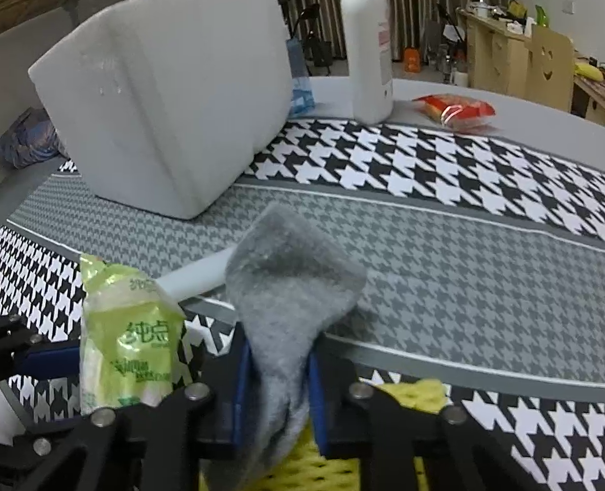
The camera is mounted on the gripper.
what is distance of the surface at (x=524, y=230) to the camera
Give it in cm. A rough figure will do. 17 cm
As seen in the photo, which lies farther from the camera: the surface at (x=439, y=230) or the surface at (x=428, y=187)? The surface at (x=428, y=187)
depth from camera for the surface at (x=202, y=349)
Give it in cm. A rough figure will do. 15 cm
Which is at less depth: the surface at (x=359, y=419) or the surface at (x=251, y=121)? The surface at (x=359, y=419)
